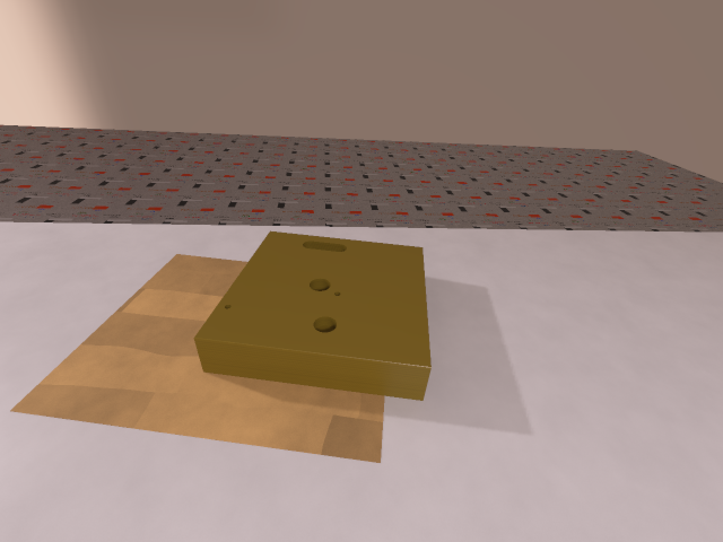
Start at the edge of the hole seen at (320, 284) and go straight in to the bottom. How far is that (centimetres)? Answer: 1.4 centimetres
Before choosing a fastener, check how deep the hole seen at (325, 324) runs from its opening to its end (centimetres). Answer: 1.2 centimetres
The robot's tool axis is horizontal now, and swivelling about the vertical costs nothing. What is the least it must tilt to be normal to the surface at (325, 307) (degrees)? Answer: 90°
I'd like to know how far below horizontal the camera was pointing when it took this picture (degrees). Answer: 34°
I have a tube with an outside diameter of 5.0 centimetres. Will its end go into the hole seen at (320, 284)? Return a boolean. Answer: false
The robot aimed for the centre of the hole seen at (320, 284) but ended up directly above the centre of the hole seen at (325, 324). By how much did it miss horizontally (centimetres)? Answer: 6.5 centimetres
